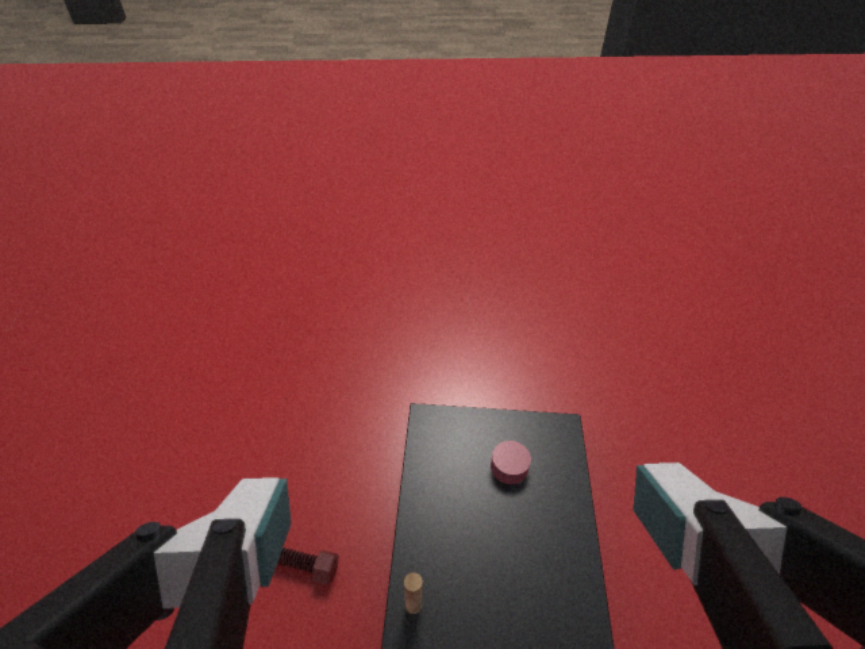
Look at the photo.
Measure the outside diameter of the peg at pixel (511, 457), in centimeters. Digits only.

1.4

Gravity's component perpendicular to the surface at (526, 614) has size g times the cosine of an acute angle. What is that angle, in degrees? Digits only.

0

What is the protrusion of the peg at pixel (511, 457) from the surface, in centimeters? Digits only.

0.7

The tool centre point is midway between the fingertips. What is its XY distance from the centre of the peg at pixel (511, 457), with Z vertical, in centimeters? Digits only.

4.8

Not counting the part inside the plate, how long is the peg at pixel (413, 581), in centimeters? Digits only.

2.0

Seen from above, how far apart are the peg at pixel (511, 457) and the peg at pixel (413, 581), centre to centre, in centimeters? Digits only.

6.1

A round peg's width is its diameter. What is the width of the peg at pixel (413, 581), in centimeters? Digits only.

0.5

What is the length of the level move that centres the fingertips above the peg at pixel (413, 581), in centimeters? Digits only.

1.4

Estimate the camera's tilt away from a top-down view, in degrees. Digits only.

45

